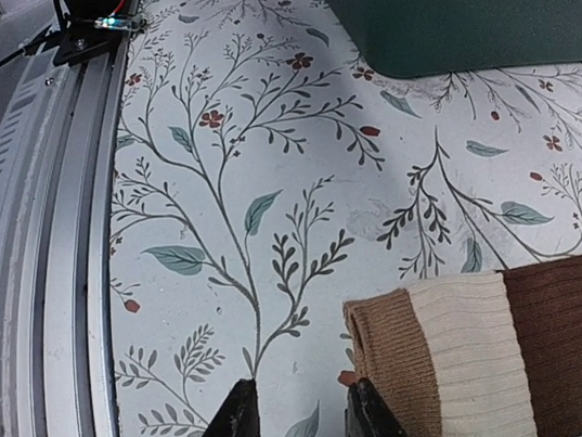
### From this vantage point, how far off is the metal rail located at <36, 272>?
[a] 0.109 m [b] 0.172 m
b

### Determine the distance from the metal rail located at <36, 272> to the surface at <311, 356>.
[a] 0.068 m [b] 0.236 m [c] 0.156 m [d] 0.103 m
c

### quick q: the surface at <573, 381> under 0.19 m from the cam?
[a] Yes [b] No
a

